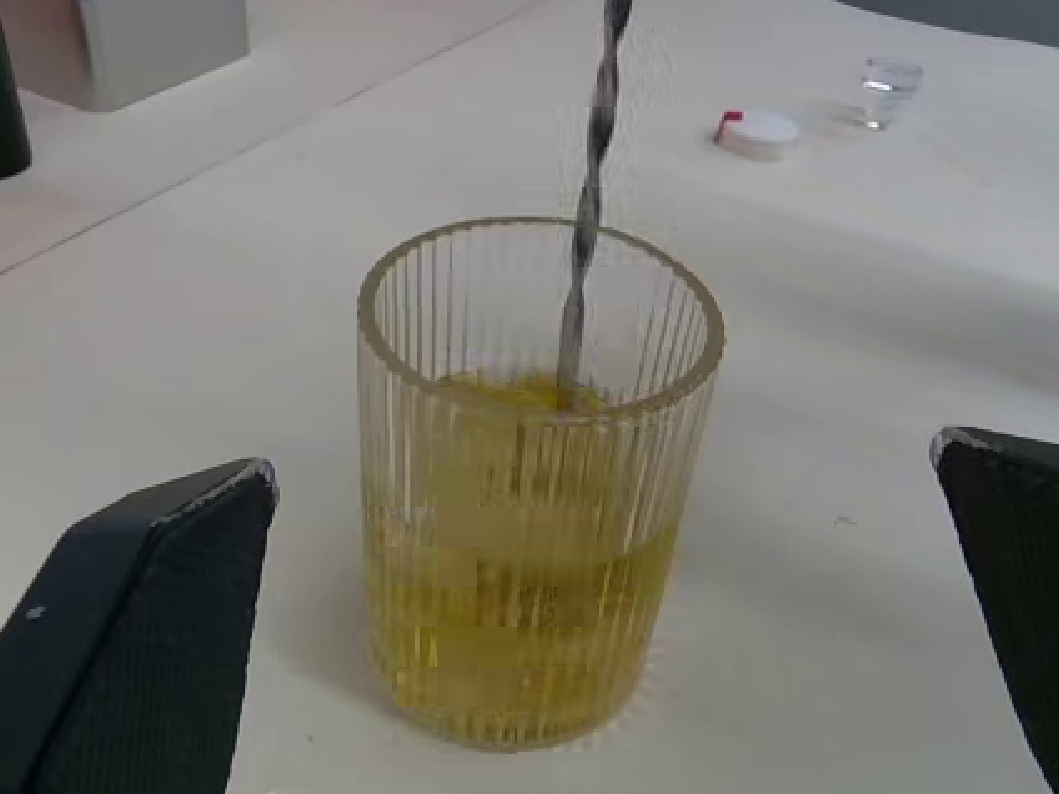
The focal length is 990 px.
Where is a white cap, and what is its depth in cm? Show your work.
Pixel: (753, 136)
Edges: (720, 127), (796, 142)
Size in the image = √((796 - 720)² + (142 - 127)²) = 77 px
Actual size ≈ 3.6 cm
Depth = focal length × actual size / size in the image = 990 × 3.6 / 77 = 46.3 cm
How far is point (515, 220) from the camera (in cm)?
20.4
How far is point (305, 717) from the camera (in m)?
0.216
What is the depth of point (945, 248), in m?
0.404
